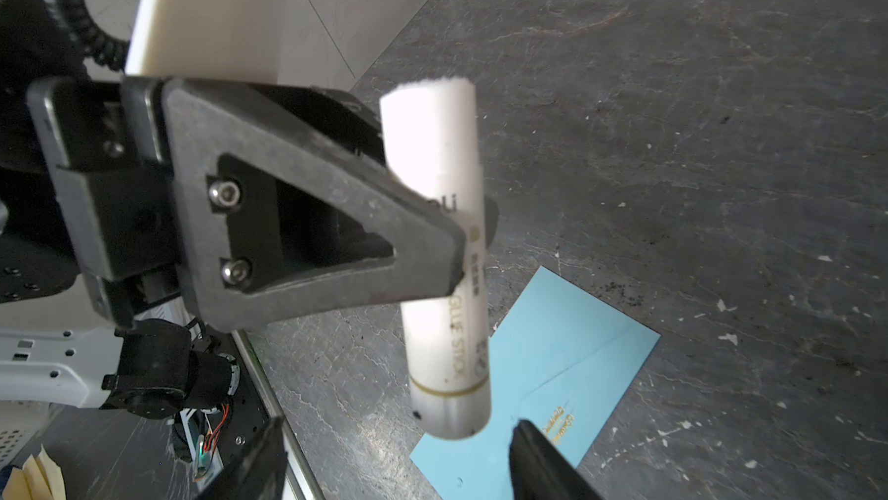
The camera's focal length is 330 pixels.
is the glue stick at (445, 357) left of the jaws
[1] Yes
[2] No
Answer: [2] No
